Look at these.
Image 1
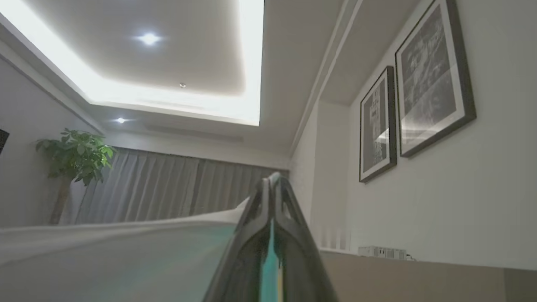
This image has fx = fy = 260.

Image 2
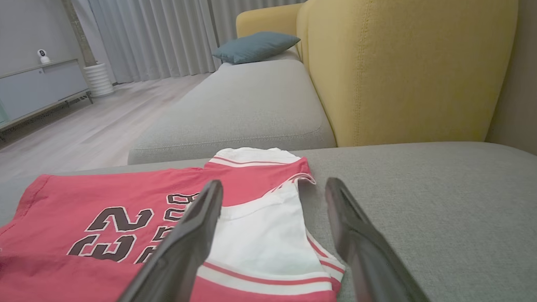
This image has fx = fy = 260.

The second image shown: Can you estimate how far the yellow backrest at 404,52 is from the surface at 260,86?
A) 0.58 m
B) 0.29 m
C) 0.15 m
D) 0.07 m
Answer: A
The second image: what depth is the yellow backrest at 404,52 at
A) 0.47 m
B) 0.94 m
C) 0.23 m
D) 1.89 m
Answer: A
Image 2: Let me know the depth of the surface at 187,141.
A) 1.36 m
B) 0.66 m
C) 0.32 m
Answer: B
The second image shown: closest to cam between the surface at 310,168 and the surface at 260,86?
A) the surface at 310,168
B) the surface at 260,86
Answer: A
